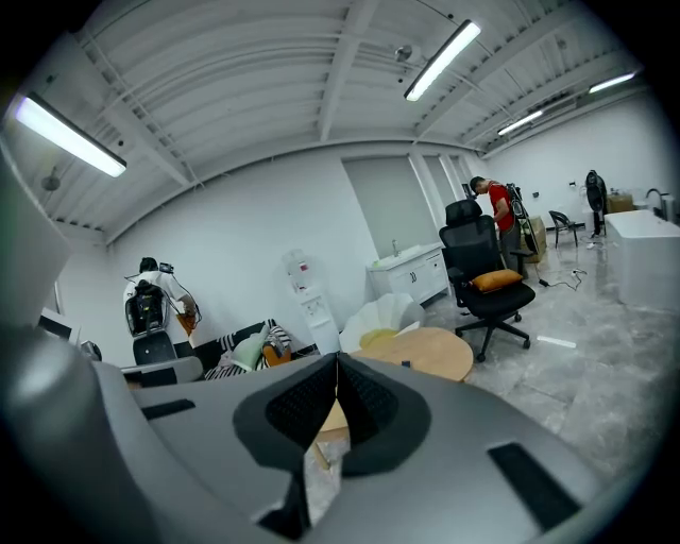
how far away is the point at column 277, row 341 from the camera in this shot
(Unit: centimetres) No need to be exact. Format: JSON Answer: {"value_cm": 143}
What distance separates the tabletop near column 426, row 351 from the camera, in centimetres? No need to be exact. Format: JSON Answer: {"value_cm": 73}
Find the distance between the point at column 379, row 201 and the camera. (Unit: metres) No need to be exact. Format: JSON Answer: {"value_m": 2.37}
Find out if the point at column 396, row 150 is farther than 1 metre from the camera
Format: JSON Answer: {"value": true}
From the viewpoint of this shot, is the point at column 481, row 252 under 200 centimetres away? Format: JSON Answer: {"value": true}
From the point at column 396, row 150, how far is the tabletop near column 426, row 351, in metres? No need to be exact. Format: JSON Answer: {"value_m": 3.20}
